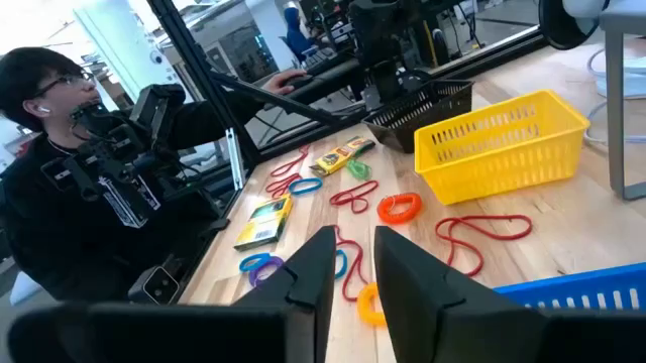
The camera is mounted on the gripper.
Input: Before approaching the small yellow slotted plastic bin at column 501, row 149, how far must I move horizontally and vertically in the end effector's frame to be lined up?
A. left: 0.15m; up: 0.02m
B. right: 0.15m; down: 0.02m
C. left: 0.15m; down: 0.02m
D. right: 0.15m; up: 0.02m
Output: B
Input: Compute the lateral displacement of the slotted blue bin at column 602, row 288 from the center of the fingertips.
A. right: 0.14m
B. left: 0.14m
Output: A
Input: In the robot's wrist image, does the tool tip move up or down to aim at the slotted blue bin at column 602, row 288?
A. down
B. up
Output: A
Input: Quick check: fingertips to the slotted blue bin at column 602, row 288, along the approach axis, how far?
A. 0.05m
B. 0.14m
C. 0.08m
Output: A
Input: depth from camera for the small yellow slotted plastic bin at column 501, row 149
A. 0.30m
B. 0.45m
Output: A
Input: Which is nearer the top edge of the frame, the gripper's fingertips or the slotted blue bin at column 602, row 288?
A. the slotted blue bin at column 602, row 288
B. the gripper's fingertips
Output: B
